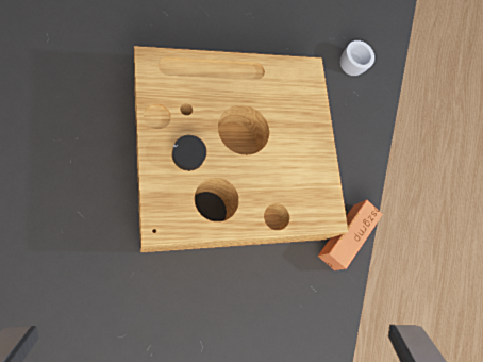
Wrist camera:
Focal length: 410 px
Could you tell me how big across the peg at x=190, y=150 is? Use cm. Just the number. 3.1
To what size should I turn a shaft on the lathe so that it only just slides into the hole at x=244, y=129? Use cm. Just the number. 5.4
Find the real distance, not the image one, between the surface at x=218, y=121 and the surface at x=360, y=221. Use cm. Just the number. 18.9
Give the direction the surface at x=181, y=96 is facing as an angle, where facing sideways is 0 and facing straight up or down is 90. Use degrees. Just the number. 90
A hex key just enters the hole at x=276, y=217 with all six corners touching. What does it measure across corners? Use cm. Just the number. 2.7
